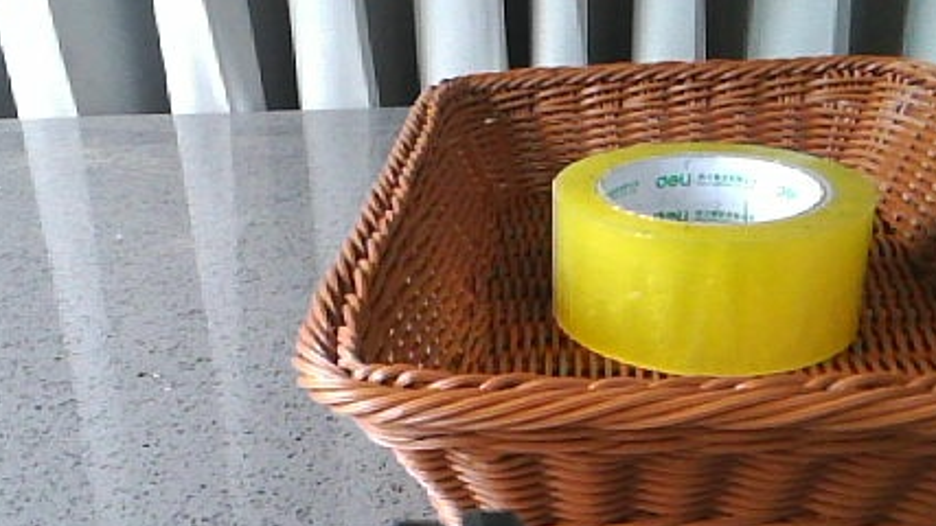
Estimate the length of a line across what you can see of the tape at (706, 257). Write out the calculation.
Physical span ≈ 10.5 cm
Edge pixels: (553, 258), (866, 258)
Apparent span = 866 − 553 = 313 px
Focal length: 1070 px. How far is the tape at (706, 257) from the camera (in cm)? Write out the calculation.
Distance = focal length × physical span ÷ apparent span = 1070 × 10.5 ÷ 313 = 35.9 cm
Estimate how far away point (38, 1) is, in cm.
74.0
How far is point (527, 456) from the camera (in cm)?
25.9
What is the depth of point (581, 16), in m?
0.741
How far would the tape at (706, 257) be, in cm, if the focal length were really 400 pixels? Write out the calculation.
Distance = focal length × physical span ÷ apparent span = 400 × 10.5 ÷ 313 = 13.4 cm
